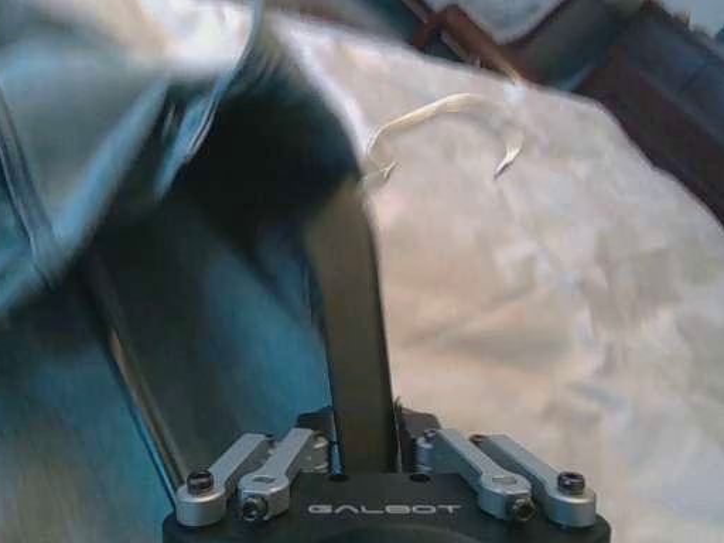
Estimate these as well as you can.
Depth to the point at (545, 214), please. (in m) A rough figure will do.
0.72 meters
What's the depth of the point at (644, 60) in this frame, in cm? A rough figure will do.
268 centimeters
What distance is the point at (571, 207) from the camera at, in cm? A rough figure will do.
79 centimeters
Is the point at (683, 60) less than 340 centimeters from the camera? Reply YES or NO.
YES
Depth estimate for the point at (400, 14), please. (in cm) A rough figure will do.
369 centimeters
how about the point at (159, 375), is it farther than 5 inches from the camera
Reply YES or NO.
YES
